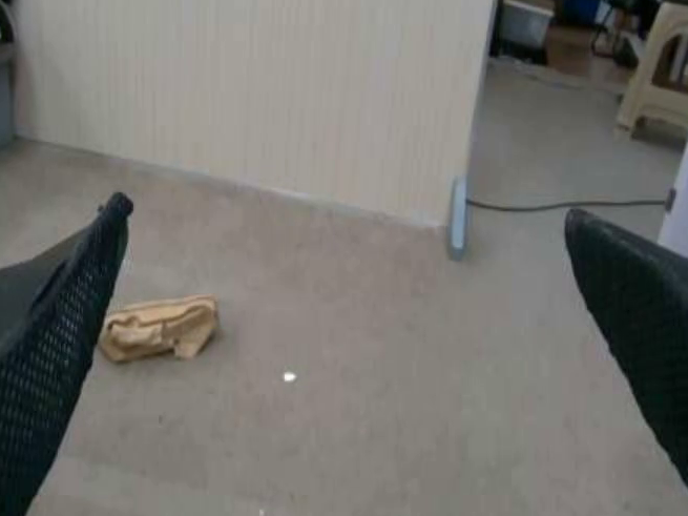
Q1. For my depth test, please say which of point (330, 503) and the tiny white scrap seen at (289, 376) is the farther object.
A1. tiny white scrap seen at (289, 376)

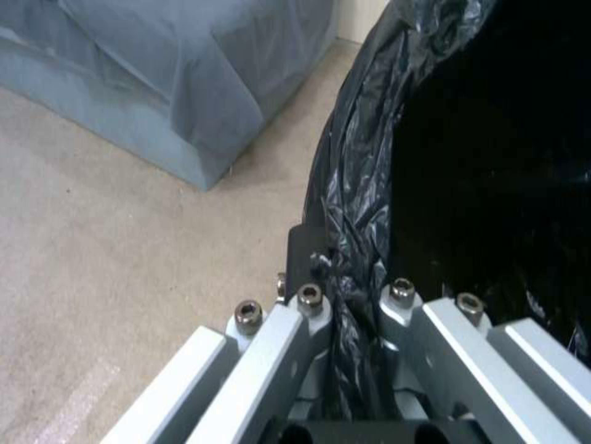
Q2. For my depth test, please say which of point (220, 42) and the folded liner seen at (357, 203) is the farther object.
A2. point (220, 42)

